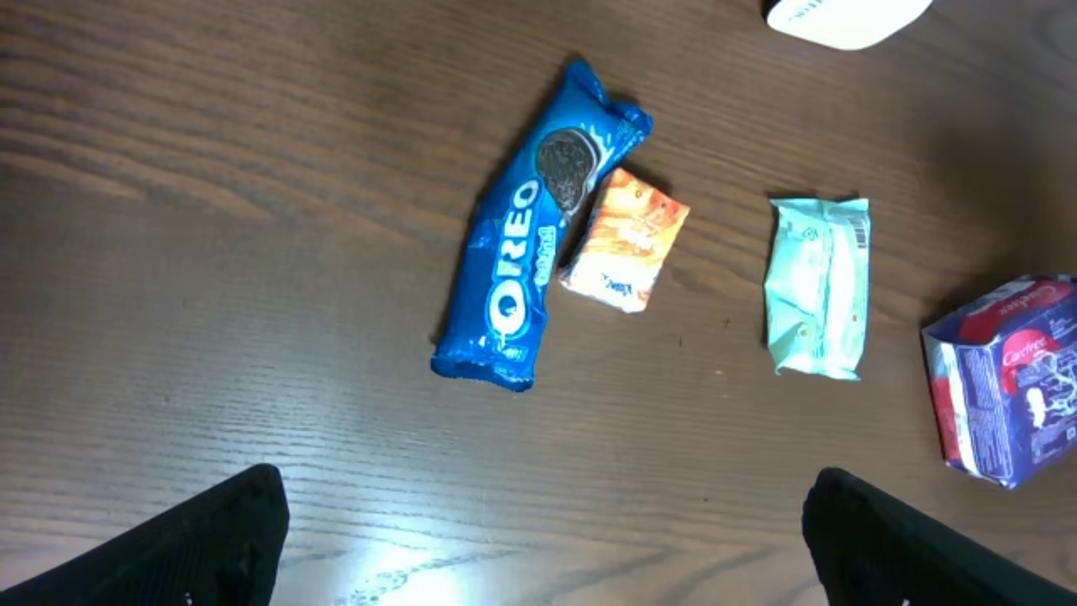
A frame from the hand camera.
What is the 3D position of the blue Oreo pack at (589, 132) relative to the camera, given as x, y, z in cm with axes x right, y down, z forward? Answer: 2.6, -9.5, 30.2
